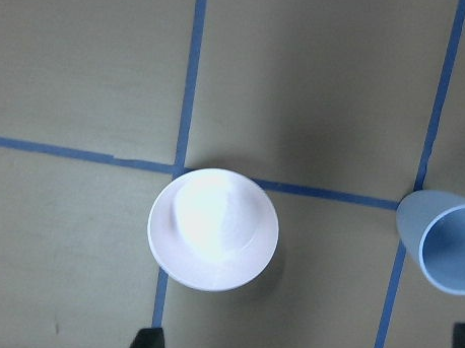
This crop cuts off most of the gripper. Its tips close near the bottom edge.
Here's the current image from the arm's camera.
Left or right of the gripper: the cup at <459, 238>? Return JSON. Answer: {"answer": "right"}
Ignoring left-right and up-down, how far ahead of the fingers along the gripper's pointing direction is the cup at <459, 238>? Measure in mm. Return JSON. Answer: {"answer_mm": 285}
